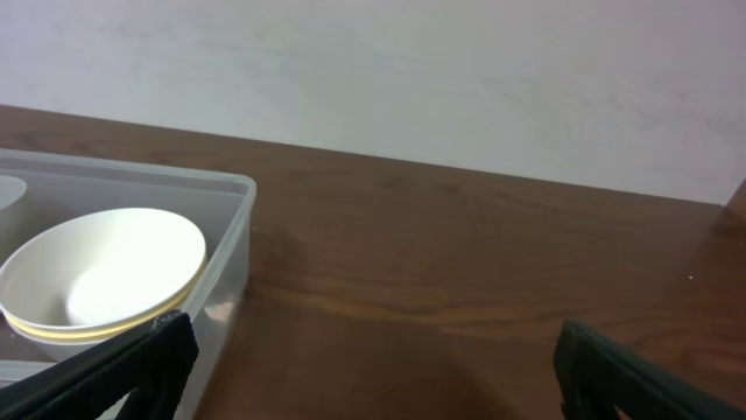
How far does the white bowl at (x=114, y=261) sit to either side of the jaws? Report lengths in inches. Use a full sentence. The arm's lateral step to align the jaws with the white bowl at (x=114, y=261) is 7.4 in to the left.
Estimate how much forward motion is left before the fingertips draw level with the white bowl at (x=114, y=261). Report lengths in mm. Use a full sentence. Ignoring sideways offset, the white bowl at (x=114, y=261) is ahead of the fingertips along the gripper's pointing direction by 161 mm.
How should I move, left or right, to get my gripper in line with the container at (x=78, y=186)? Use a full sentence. To reach the container at (x=78, y=186), the hand has to go left.
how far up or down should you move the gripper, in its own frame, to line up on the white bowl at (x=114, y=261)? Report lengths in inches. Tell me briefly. Move 3.1 in down.
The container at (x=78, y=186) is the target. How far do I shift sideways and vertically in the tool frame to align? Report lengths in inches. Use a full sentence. It's 9.1 in to the left and 1.4 in down in the gripper's frame.
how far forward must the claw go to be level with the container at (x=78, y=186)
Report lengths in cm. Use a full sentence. The forward distance from the fingertips along the tool axis to the container at (x=78, y=186) is 20.2 cm.
